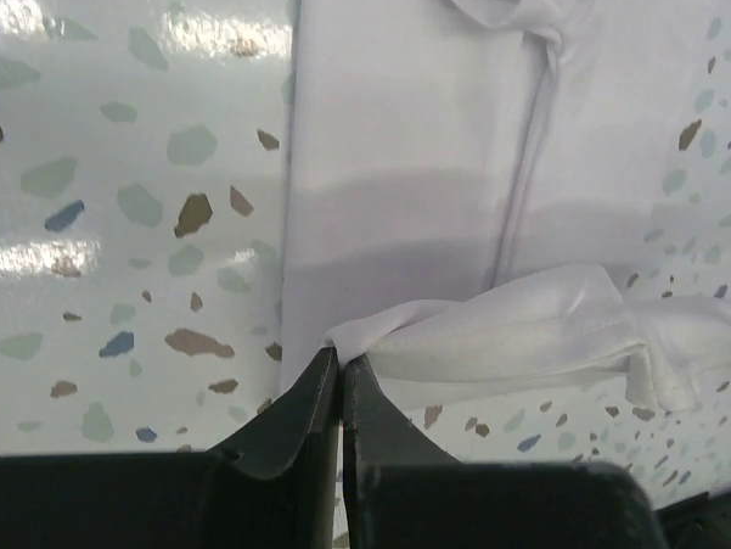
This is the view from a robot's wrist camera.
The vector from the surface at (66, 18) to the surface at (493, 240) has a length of twenty-one centimetres.
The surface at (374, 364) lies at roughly fifteen centimetres from the camera.
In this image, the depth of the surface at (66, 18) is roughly sixteen centimetres.
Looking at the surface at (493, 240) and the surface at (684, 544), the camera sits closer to the surface at (493, 240).
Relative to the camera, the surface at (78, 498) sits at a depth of three centimetres.
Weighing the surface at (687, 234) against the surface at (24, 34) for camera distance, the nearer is the surface at (24, 34).
